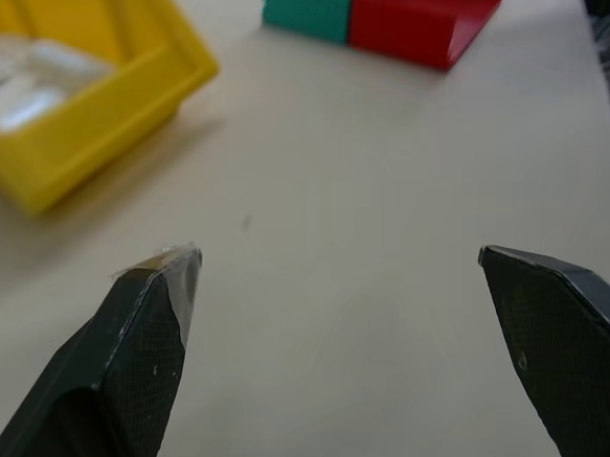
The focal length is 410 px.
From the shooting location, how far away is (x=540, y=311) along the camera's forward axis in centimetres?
7.9

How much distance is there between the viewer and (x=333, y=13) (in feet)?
1.013

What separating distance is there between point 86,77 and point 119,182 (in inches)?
2.77

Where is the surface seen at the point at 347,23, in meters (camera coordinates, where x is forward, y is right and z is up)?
(0.306, 0.032, 0.152)

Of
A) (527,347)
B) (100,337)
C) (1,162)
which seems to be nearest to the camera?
(100,337)

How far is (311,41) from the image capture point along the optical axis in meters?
0.320

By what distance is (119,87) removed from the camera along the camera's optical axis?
0.195 meters

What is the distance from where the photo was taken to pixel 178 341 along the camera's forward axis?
81 mm

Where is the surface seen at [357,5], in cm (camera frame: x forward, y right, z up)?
(29.6, 3.7, 15.9)

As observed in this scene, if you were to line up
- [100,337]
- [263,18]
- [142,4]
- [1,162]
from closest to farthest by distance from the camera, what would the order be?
[100,337] → [1,162] → [142,4] → [263,18]

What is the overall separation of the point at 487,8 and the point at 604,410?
37.5cm

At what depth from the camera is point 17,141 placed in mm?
164

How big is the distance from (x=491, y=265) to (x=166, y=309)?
0.242 feet

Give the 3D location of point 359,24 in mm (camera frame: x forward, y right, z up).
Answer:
(302, 39, 149)

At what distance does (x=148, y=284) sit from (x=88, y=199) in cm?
15.5

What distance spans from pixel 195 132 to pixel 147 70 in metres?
0.045

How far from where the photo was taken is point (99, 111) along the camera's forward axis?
7.37 inches

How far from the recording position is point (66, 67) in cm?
23.9

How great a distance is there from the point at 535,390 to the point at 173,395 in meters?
0.069

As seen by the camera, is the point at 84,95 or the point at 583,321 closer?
the point at 583,321

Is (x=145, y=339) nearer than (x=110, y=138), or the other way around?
(x=145, y=339)

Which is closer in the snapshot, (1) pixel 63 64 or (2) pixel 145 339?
(2) pixel 145 339

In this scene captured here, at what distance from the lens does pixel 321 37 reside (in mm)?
324
